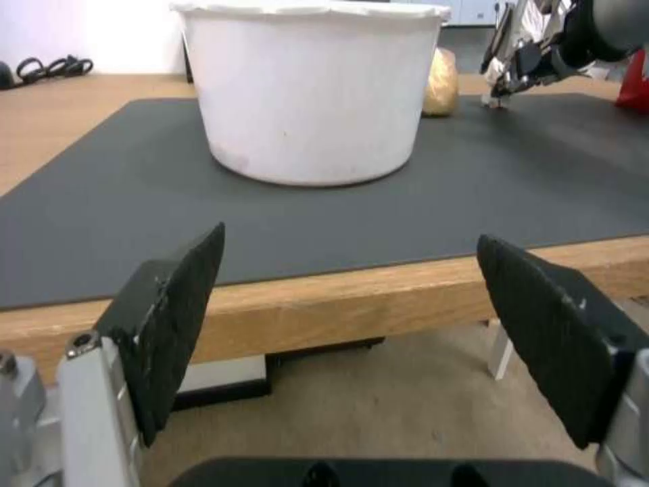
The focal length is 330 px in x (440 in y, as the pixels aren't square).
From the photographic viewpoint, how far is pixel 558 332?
87 millimetres

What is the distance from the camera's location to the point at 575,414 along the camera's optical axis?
82mm

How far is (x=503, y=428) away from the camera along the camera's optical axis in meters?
1.027

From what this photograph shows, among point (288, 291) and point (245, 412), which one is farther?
point (245, 412)

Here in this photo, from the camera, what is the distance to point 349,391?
1109 mm

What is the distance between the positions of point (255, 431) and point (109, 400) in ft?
3.392

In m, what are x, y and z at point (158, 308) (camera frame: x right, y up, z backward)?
(-0.042, -0.013, -0.084)

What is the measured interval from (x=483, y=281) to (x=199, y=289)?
0.146 metres

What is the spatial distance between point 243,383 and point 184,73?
2.346 ft

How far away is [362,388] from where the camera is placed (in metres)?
1.119

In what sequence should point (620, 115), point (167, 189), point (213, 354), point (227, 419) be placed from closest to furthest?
point (213, 354) < point (167, 189) < point (620, 115) < point (227, 419)

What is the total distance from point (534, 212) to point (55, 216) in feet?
1.074

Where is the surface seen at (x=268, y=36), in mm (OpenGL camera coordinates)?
(-34, 96, -204)

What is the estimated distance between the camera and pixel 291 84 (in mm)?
218

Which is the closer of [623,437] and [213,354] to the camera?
[623,437]

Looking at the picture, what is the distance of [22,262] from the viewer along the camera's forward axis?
0.174 m

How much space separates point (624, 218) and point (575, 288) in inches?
7.92

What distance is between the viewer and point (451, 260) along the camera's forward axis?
0.191 meters

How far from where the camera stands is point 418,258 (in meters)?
0.190

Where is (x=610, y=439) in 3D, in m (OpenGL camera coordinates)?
(0.066, -0.034, -0.075)

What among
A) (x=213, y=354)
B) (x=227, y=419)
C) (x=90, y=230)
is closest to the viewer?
(x=213, y=354)

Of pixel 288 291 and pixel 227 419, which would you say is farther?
pixel 227 419

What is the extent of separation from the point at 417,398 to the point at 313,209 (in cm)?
100.7
